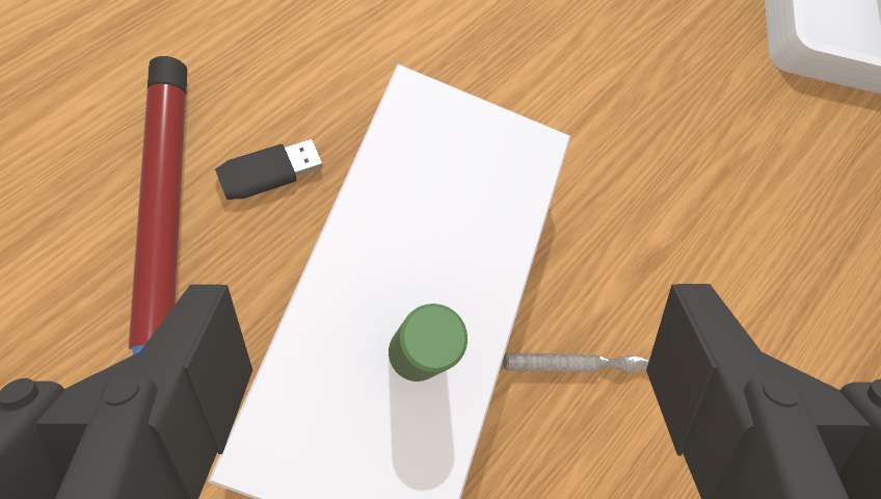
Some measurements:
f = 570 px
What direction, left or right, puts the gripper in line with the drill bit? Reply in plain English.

Right, judging by the image.

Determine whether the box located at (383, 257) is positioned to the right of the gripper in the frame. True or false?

false

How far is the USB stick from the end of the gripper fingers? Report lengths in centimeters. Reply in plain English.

The fingertips are 14.6 centimeters from the USB stick.

